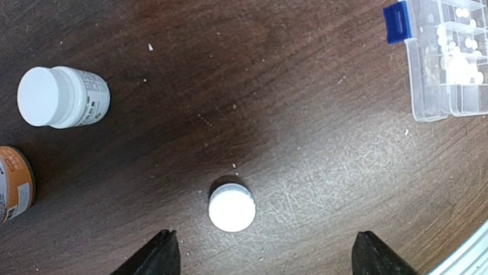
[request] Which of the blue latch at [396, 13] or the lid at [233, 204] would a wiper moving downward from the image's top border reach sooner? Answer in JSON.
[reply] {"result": "the blue latch"}
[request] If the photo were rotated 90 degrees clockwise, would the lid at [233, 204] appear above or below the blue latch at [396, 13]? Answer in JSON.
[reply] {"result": "above"}
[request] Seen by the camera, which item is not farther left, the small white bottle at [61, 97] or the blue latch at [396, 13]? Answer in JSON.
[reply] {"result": "the blue latch"}
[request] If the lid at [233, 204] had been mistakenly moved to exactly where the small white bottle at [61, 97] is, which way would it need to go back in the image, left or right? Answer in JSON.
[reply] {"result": "right"}
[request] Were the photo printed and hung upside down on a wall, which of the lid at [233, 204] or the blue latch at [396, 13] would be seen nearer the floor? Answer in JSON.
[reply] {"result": "the blue latch"}
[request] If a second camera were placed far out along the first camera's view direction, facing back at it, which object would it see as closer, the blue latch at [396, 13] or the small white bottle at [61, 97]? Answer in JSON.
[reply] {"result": "the blue latch"}
